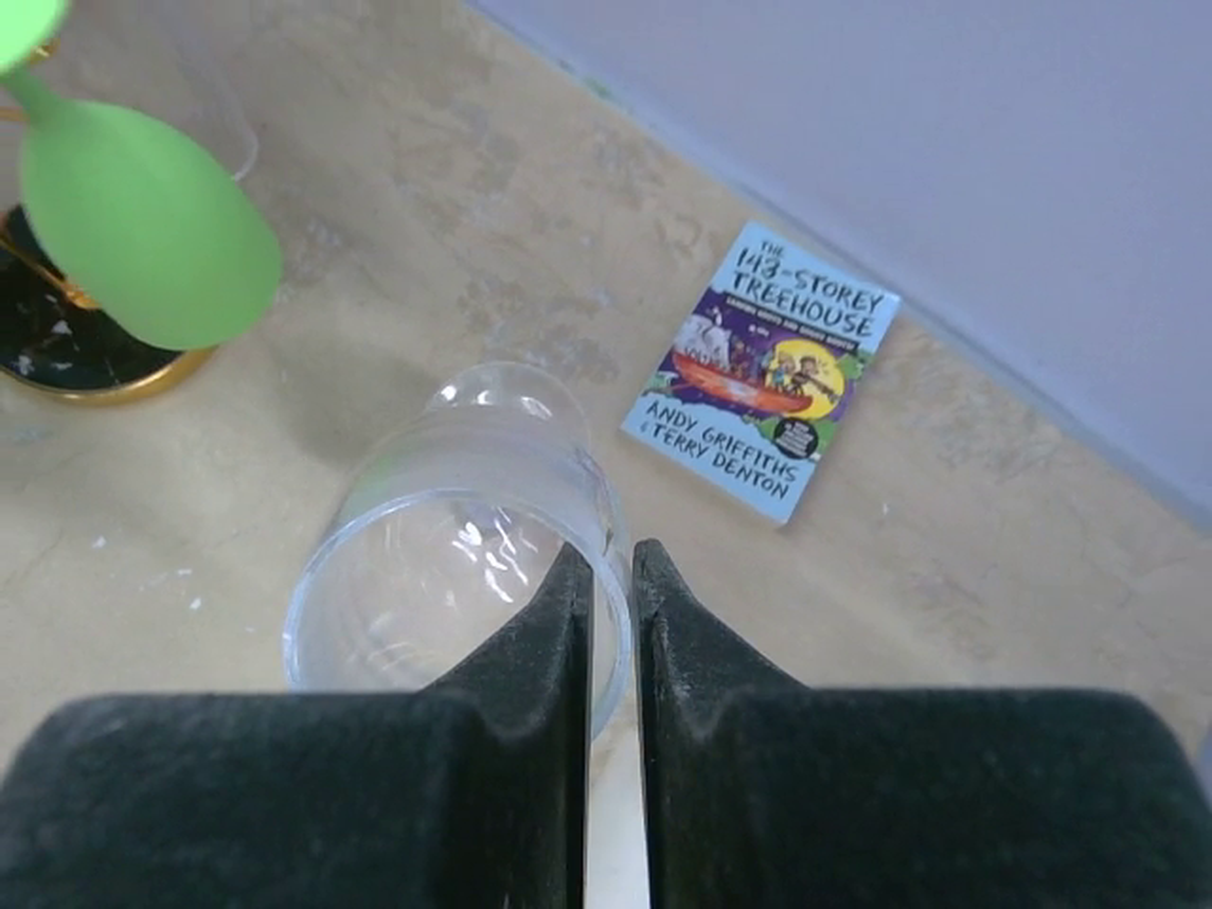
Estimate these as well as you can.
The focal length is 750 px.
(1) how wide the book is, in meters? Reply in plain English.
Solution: Maybe 0.132 m.
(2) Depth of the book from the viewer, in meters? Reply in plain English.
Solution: Looks like 0.525 m.
